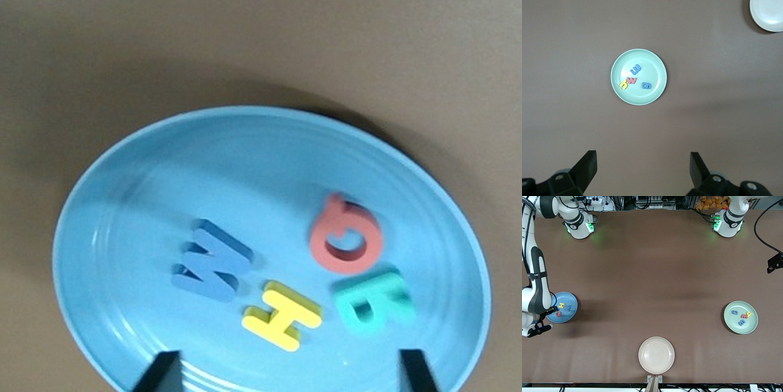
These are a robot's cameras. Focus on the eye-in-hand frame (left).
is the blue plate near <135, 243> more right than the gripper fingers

no

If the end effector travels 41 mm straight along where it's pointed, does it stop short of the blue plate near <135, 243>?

yes

